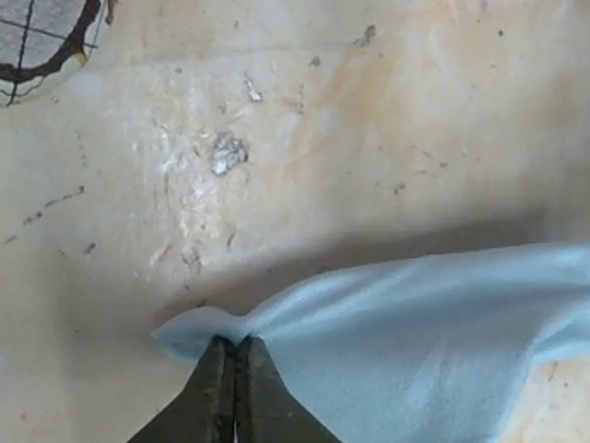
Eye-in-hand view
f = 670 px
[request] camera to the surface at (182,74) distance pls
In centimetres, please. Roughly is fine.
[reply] 14
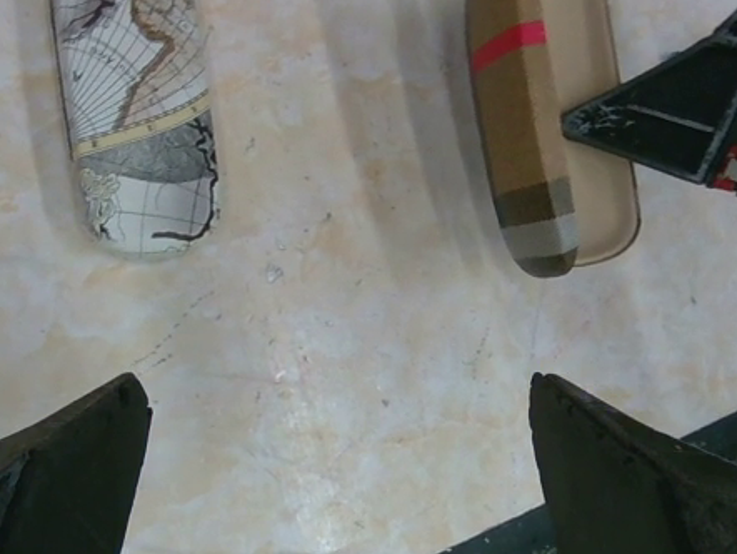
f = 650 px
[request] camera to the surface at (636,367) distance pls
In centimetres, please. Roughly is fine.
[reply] 43
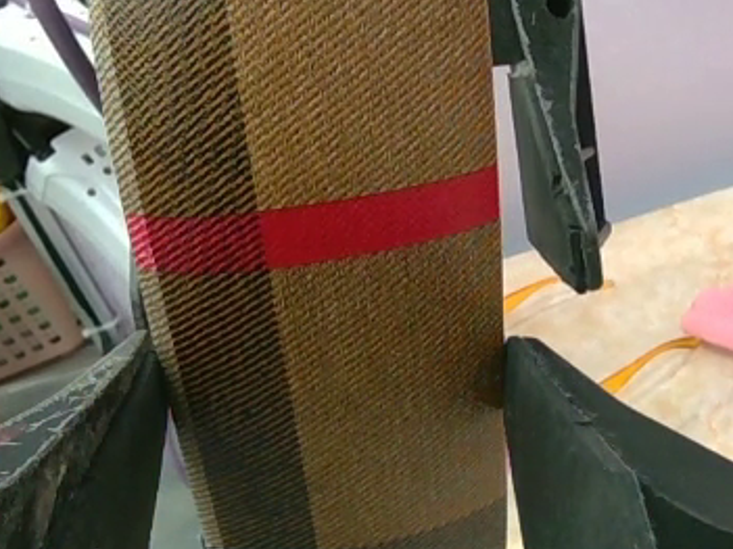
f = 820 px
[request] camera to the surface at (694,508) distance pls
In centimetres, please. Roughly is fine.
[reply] 7
